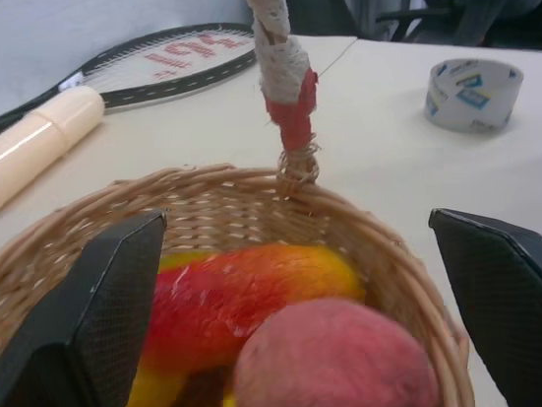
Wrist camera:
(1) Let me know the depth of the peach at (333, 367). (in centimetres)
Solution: The peach at (333, 367) sits about 11.0 cm away.
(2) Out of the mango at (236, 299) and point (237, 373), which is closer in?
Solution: point (237, 373)
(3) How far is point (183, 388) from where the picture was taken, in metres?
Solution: Somewhere near 0.174 m.
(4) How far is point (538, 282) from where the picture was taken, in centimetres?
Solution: Around 6.7 cm.
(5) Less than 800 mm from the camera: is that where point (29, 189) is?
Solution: Yes.
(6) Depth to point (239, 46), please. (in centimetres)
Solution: The camera is 68.5 cm from point (239, 46).
